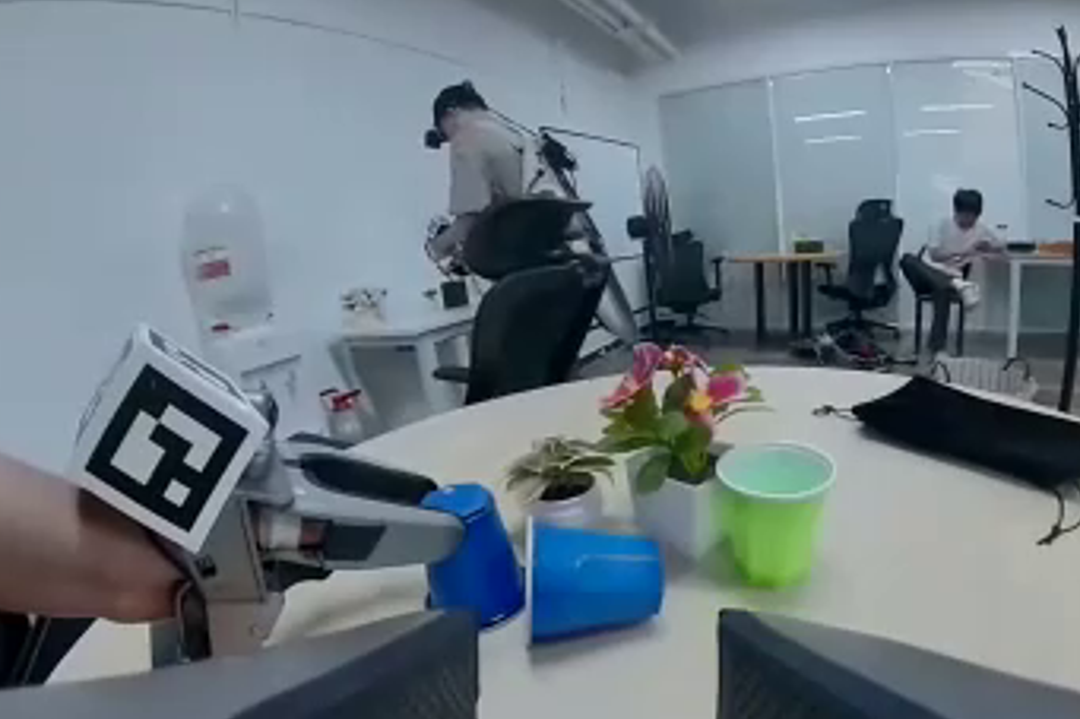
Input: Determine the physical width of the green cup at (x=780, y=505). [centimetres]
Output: It's about 5.8 centimetres across.
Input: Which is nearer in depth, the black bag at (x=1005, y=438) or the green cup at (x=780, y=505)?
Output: The green cup sits closer.
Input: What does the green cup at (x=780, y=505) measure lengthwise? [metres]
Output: It measures roughly 0.090 metres.
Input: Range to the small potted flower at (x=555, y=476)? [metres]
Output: Its depth is about 0.342 metres.
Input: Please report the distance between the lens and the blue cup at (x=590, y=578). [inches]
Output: The blue cup at (x=590, y=578) sits about 9.7 inches away.
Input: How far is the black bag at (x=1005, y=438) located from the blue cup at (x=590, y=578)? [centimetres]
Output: Approximately 42.1 centimetres.
